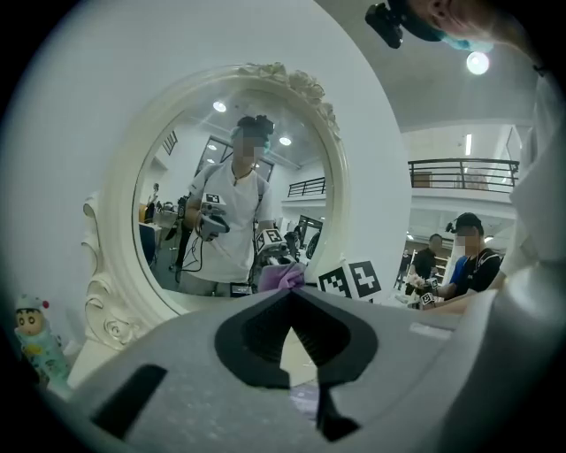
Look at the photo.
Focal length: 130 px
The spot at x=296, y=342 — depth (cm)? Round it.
35 cm.

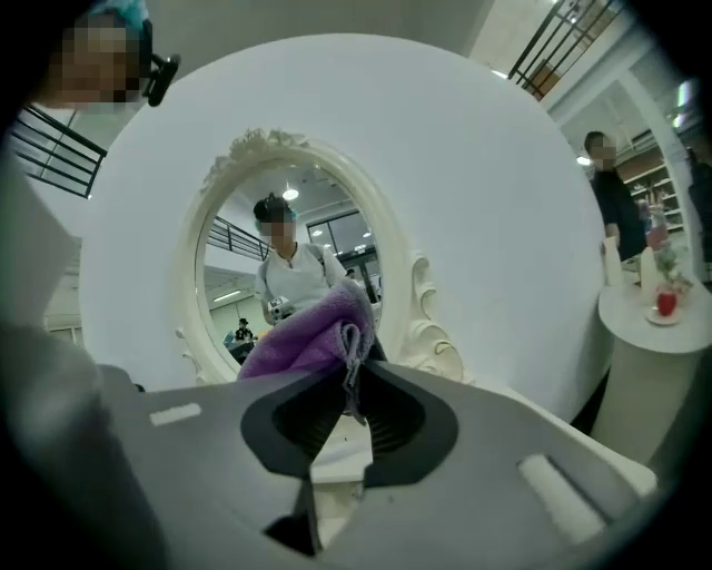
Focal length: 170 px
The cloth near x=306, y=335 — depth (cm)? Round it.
11 cm.

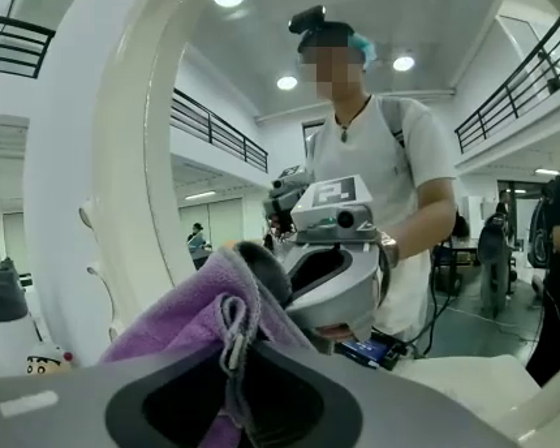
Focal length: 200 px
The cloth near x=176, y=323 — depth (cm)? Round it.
9 cm.

